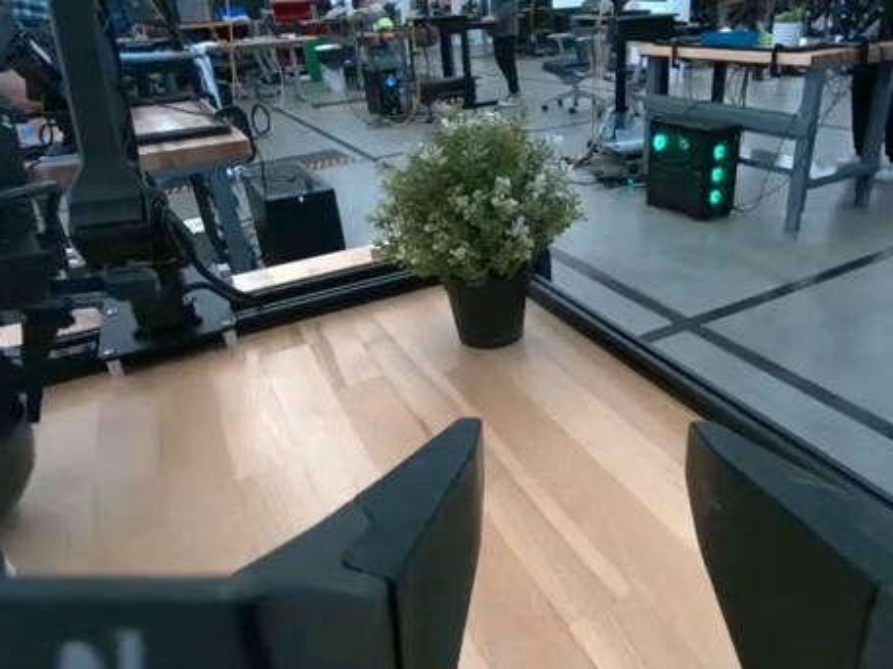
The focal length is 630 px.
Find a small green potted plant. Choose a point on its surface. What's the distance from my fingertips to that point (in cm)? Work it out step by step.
Where the fingertips would meet: pixel (584, 458), depth ≈ 10.9 cm
Small green potted plant: pixel (479, 204), depth ≈ 52.4 cm
Ahead = object depth - fingertip depth = 52.4 - 10.9 = 41.5 cm
Right of the fingertips ≈ -4.6 cm
Down from the fingertips ≈ -13.9 cm
Total distance = √(ahead² + right² + down²) = √(41.5² + (-4.6)² + (-13.9)²) = 44.0 cm
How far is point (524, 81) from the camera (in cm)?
583.4
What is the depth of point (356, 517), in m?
0.072
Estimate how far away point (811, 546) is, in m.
0.066
